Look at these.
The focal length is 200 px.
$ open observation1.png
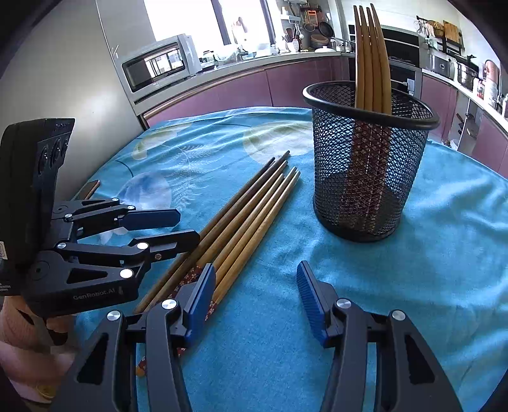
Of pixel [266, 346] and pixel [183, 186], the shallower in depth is pixel [266, 346].
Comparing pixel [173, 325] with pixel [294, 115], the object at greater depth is pixel [294, 115].
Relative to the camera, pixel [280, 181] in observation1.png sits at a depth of 7.7 inches.
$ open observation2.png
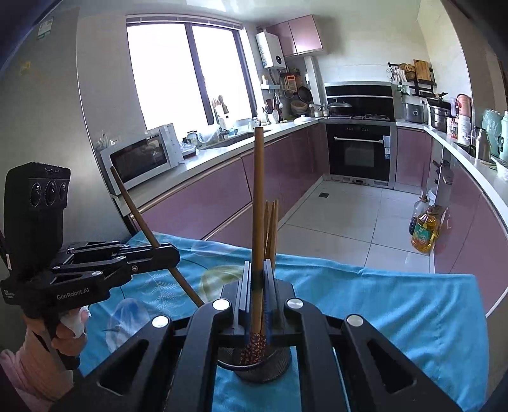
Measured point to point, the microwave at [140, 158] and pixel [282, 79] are 90.0 inches apart.
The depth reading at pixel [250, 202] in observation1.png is 7.1 inches.
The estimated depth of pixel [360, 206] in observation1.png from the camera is 4.5 inches.
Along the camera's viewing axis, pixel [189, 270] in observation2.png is 16.1 inches out.
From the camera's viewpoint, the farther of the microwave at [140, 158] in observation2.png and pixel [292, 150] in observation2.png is pixel [292, 150] in observation2.png.
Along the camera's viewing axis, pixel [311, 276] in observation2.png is 12.7 inches out.
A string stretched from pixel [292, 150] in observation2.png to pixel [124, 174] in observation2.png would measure 53.6 inches.
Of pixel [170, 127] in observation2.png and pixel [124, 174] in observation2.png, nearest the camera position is pixel [124, 174] in observation2.png.
